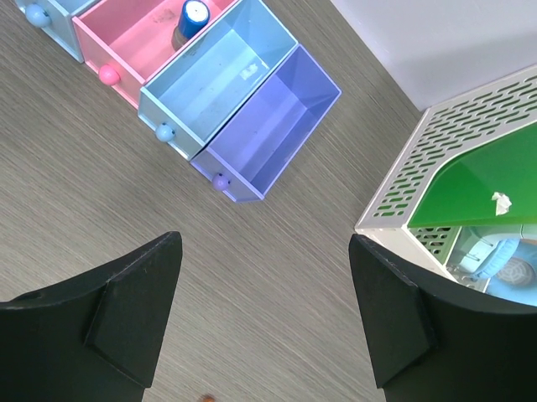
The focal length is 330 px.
Find the distance between the pink bin near x=126, y=35 and the purple-blue bin near x=247, y=157. (in centimeters) Roughly is fine. Don't use digits.
Answer: Nineteen centimetres
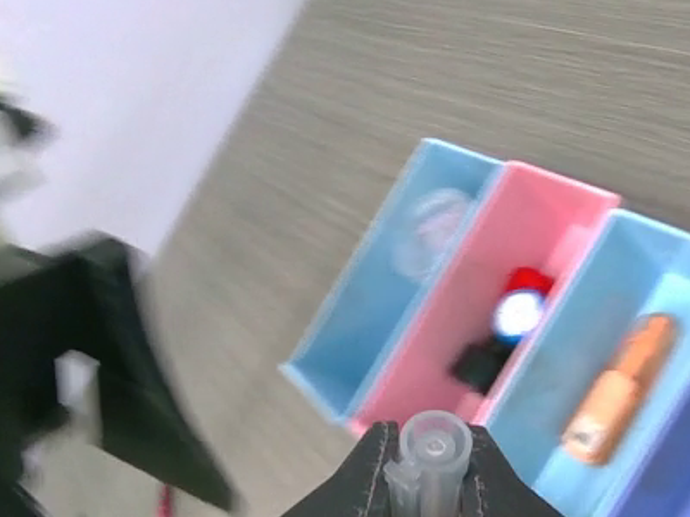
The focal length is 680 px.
Find the distance between the orange marker near x=616, y=397 and the end light-blue bin near x=385, y=281. (in centimeters) Roughly is fine. Don't use digits.
Answer: Seventeen centimetres
